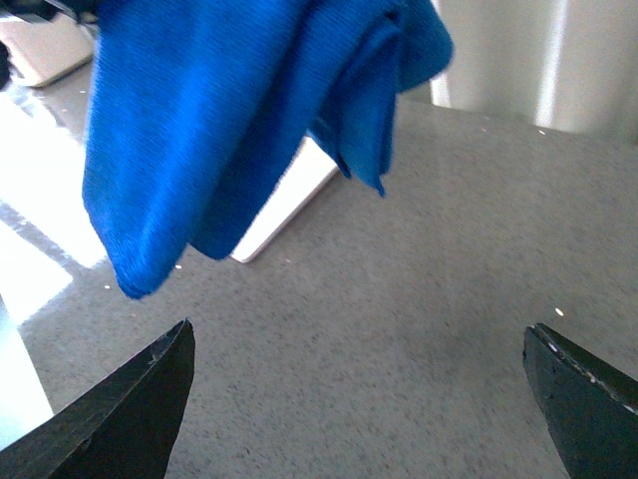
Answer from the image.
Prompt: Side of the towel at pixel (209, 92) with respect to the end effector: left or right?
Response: left

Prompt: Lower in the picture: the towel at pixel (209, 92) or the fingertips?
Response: the fingertips

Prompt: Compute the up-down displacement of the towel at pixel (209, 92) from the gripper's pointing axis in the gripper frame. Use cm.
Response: up by 4.6 centimetres

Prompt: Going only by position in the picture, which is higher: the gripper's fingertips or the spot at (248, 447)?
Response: the gripper's fingertips

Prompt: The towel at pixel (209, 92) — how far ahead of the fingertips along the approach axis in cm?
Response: 7.5 centimetres

